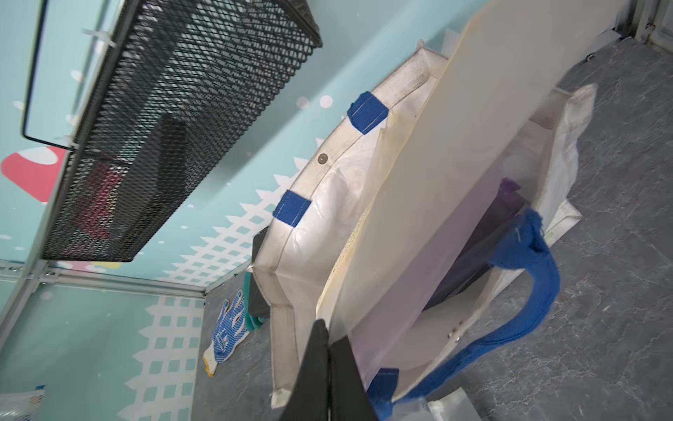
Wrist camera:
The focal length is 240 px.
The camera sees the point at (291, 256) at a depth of thirty-one centimetres.
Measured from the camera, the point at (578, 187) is thirty centimetres away.
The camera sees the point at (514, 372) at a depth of twenty-eight centimetres.
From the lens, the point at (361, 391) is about six centimetres away.
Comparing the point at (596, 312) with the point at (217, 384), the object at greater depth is the point at (217, 384).
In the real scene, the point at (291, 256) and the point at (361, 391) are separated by twenty-six centimetres, point to point.
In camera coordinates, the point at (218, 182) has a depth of forty-eight centimetres.
